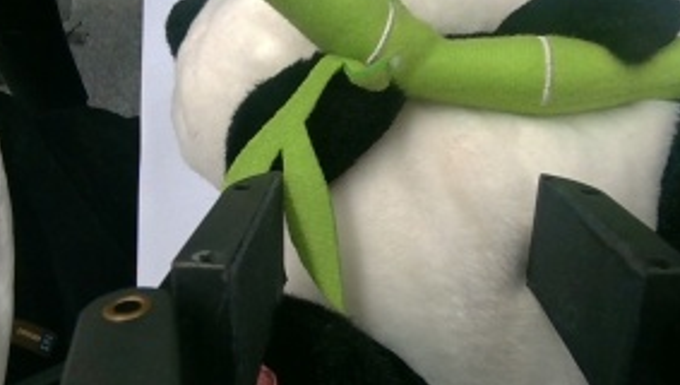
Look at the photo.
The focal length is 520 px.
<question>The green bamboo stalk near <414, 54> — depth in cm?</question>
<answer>Measured from the camera, the green bamboo stalk near <414, 54> is 13 cm away.</answer>
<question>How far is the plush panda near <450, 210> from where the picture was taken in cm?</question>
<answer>Looking through the camera, the plush panda near <450, 210> is about 13 cm away.</answer>
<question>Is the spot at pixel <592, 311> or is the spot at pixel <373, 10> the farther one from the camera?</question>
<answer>Between the spot at pixel <592, 311> and the spot at pixel <373, 10>, the more distant from the lens is the spot at pixel <373, 10>.</answer>
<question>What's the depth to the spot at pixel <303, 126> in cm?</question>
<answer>The camera sees the spot at pixel <303, 126> at a depth of 13 cm.</answer>
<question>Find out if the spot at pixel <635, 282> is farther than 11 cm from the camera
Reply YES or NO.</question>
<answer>NO</answer>
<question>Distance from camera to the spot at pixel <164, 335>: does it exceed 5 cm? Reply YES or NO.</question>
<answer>YES</answer>
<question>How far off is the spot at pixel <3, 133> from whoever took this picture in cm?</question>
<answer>The camera sees the spot at pixel <3, 133> at a depth of 32 cm.</answer>
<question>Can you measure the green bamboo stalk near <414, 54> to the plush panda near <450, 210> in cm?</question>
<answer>The estimated distance from the plush panda near <450, 210> to the green bamboo stalk near <414, 54> is 4 cm.</answer>
